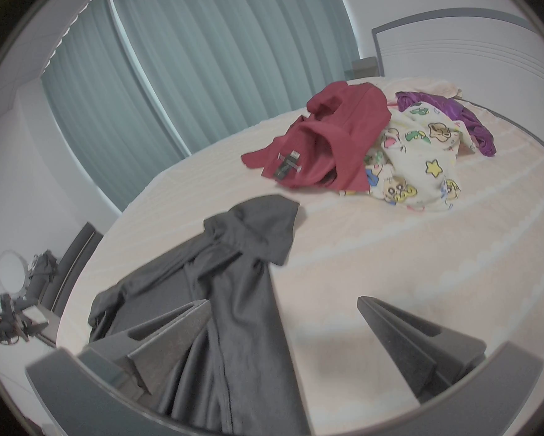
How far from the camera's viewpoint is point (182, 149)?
139.6 centimetres

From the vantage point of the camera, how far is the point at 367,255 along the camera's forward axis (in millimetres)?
145

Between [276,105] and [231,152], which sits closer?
[231,152]

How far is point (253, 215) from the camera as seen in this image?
215mm

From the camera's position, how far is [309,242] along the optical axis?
185mm

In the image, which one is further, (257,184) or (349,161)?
(257,184)

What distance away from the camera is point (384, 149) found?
6.78 inches

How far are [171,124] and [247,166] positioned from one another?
140.1 cm

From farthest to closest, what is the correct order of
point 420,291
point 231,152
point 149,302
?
1. point 231,152
2. point 149,302
3. point 420,291

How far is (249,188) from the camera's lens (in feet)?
1.12

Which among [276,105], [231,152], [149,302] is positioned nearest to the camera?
[149,302]

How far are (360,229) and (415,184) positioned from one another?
83mm

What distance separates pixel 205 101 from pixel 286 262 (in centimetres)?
153.6

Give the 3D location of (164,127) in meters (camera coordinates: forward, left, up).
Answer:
(1.237, 1.021, 0.853)

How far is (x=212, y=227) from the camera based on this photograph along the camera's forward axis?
0.23 metres

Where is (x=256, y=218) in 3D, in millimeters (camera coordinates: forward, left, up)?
(211, 20, -1)

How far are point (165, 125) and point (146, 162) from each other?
51.0cm

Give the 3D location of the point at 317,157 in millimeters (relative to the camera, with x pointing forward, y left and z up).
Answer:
(202, -61, 81)

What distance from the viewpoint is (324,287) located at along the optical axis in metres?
0.14

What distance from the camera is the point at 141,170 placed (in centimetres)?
150.6

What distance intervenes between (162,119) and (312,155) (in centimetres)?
167.8

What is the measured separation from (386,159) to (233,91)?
4.650 feet

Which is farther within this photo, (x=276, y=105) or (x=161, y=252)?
(x=276, y=105)
